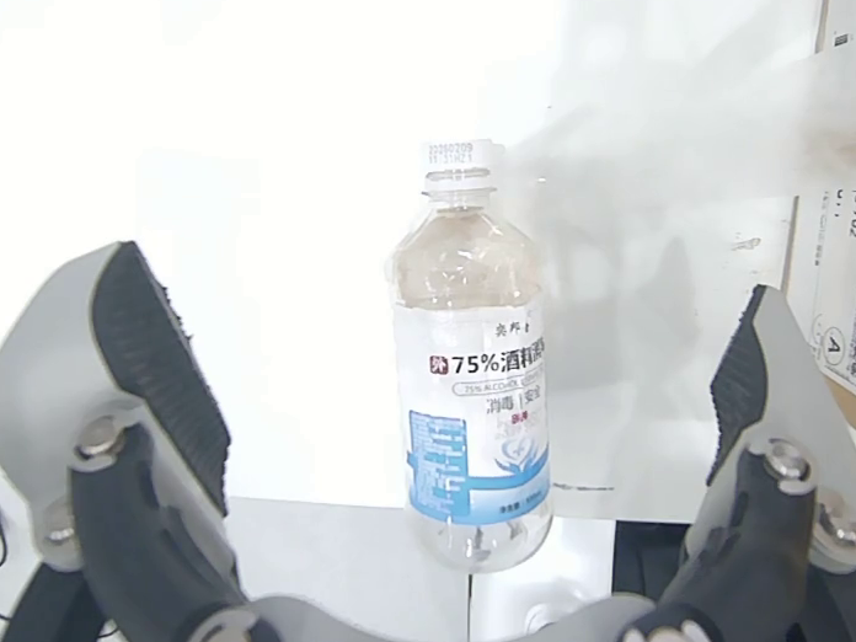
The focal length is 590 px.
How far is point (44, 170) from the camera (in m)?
0.283
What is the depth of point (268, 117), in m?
0.274
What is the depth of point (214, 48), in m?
0.268
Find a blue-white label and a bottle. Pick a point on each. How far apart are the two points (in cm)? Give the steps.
Blue-white label: pixel (474, 407), depth ≈ 21.7 cm
Bottle: pixel (469, 282), depth ≈ 21.5 cm
Difference across the image ≈ 4.6 cm
Depth difference = 21.7 - 21.5 = 0.2 cm
Total distance = √(difference across the image² + depth difference²) = √(4.6² + 0.2²) = 4.6 cm
